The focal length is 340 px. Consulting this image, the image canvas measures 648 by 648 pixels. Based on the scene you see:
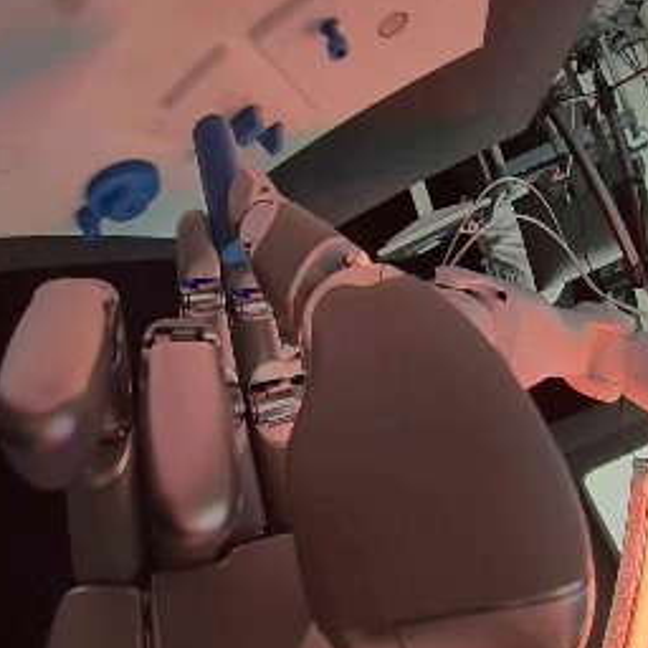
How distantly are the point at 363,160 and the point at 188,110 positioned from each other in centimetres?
29.7

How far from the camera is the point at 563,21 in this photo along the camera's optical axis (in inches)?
9.95

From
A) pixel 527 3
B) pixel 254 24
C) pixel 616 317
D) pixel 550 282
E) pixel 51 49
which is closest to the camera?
pixel 51 49

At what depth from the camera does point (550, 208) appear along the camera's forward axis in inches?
51.24

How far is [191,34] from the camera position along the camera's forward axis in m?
0.15

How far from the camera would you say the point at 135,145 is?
0.22m

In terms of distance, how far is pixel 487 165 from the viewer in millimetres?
1431

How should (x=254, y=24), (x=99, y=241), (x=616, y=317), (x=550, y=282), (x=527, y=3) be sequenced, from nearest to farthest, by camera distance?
(x=254, y=24)
(x=527, y=3)
(x=99, y=241)
(x=616, y=317)
(x=550, y=282)

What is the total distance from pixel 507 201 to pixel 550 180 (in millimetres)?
237

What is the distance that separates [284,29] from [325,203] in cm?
39.6

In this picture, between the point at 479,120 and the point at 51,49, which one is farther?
the point at 479,120

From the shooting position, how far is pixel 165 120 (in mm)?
209

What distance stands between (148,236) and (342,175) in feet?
0.91

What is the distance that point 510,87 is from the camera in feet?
1.25

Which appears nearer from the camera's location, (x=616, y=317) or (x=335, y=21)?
(x=335, y=21)

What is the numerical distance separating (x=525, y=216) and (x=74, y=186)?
1534 millimetres

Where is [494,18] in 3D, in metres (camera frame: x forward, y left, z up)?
(0.233, -0.150, 0.216)

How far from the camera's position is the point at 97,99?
160 mm

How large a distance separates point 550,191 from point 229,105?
1.59m

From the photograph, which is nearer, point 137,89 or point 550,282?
point 137,89

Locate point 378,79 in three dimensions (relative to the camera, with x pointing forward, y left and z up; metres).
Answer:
(0.270, -0.048, 0.173)

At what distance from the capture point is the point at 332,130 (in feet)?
1.10

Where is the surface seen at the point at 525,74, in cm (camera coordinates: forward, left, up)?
(35.5, -26.2, 26.2)
